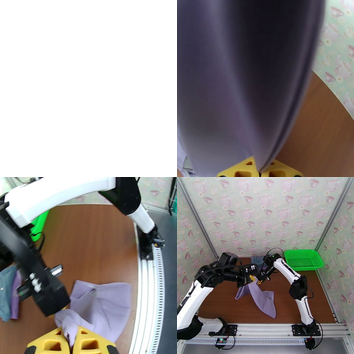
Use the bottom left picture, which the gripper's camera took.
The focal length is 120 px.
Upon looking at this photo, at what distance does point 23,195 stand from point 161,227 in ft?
2.19

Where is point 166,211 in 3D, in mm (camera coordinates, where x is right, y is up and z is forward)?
(528, 354, 606)

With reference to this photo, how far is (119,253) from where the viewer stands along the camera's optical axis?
20.37 inches

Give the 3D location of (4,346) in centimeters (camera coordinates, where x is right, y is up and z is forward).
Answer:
(-39.4, -40.1, 37.9)

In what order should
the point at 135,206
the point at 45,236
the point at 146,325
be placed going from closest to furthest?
the point at 135,206 < the point at 146,325 < the point at 45,236

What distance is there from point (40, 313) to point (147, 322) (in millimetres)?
428

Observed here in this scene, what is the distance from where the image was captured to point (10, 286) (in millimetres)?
454

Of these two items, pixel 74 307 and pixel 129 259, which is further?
pixel 129 259

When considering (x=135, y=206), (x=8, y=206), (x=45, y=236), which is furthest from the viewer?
(x=45, y=236)

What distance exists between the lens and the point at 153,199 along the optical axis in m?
0.60

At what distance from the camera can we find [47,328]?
1.369ft

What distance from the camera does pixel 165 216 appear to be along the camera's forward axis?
58.9 centimetres

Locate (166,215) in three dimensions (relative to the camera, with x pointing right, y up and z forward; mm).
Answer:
(510, 313, 592)

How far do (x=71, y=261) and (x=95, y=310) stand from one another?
23.4cm

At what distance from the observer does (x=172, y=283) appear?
1.433ft

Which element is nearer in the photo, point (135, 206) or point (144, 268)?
point (135, 206)

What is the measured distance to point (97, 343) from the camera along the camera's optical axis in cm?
6.3

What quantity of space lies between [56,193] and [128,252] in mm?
421

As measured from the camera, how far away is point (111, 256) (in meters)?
0.52

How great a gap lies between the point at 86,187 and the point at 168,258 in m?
0.50

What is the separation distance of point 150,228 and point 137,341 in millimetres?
430

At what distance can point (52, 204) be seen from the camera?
6.83 inches

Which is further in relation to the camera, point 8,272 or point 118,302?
point 8,272
